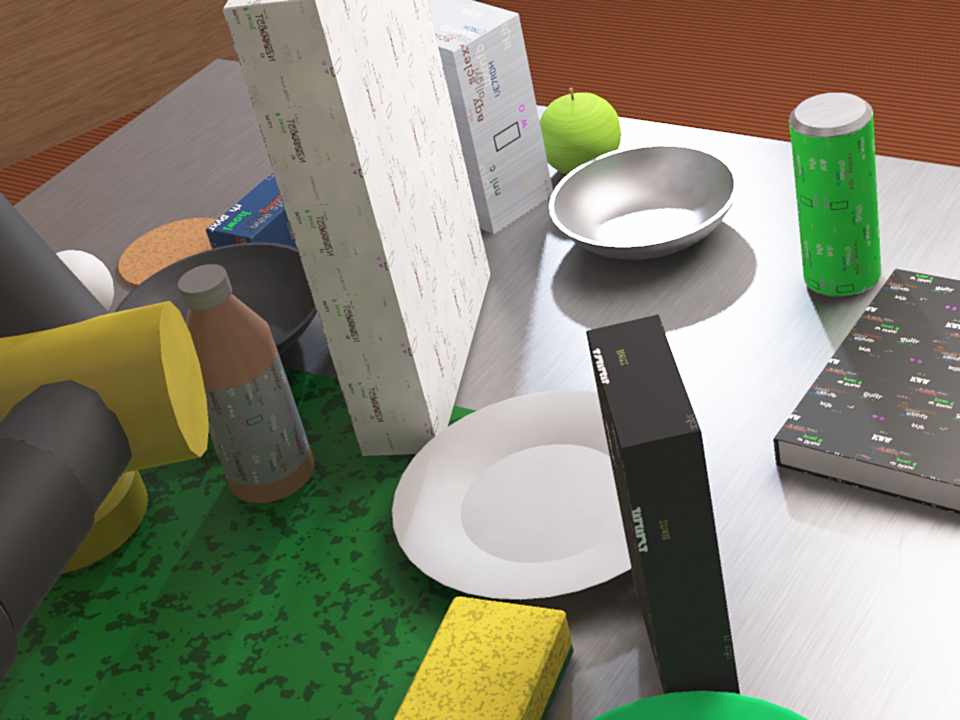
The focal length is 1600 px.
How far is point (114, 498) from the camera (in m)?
1.02
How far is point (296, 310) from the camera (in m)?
1.20
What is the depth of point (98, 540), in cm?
101.3
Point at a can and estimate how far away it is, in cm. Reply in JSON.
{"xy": [836, 194], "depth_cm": 104.3}
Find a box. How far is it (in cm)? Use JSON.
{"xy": [664, 505], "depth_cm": 75.0}
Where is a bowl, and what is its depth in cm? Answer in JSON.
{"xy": [644, 200], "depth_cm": 123.7}
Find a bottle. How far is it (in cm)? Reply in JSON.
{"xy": [245, 391], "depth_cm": 98.7}
